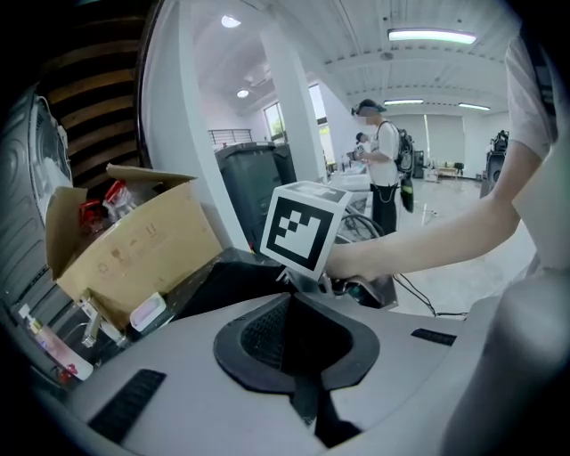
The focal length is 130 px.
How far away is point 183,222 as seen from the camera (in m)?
0.35

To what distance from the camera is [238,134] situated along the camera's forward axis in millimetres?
5252

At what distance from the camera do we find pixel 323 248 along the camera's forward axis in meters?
0.11

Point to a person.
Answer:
(382, 159)

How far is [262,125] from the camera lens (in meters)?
5.28

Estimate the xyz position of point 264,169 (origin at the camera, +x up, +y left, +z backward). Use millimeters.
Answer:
(465, 198, -1045)

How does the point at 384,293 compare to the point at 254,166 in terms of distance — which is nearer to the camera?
the point at 384,293

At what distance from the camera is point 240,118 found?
16.904 feet

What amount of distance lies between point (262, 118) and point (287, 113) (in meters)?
5.83

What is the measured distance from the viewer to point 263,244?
0.440 ft

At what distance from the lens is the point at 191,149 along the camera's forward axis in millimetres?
554

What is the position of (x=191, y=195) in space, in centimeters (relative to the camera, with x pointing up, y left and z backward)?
(9.6, 30.3, -35.7)

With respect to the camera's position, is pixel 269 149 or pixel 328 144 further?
pixel 328 144

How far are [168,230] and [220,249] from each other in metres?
0.21

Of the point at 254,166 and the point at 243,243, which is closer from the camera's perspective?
the point at 243,243

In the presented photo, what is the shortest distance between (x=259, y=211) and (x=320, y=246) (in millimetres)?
970

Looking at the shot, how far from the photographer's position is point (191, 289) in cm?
32.8

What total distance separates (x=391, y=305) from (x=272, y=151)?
1258 millimetres

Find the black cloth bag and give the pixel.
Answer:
(233, 283)
